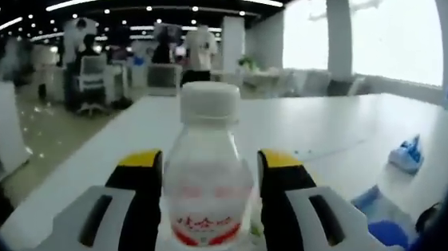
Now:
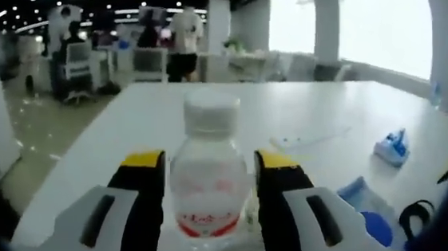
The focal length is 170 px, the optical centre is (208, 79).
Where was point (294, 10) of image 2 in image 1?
[306, 26]
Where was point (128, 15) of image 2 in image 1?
[143, 32]
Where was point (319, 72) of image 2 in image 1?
[333, 87]
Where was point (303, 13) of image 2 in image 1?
[316, 29]
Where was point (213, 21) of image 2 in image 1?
[228, 40]
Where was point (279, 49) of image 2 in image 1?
[292, 67]
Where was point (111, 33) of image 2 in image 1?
[126, 48]
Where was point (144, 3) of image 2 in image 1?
[159, 20]
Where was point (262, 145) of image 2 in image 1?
hidden
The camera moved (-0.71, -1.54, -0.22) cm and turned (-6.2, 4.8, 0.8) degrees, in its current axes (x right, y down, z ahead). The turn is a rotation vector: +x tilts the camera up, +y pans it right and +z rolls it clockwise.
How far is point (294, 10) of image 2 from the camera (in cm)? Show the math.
Match in image 1: (306, 26)
Lens distortion: too large to triangulate
Estimated depth ≈ 324.3 cm
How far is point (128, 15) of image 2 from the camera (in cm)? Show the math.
Match in image 1: (143, 32)
Lens distortion: too large to triangulate
Estimated depth ≈ 491.1 cm
